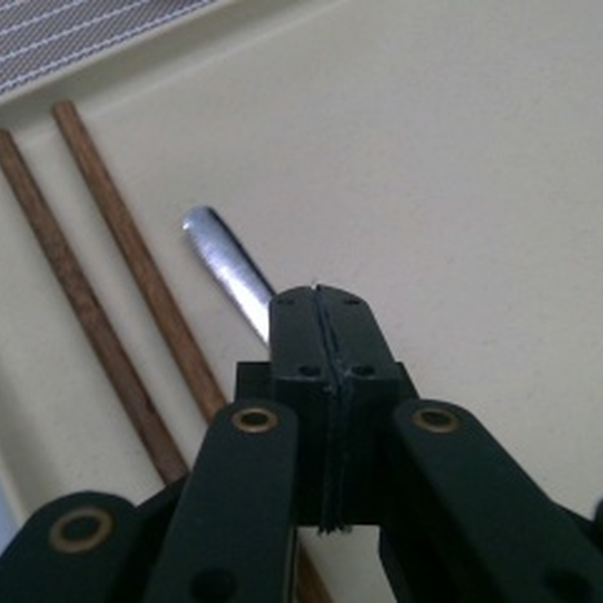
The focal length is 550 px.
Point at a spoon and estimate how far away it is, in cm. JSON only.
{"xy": [227, 260], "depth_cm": 14.2}
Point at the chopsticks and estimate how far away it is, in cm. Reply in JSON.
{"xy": [76, 277], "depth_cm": 13.9}
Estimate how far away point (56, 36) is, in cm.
18.8
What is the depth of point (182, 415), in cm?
12.6
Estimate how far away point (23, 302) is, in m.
0.139
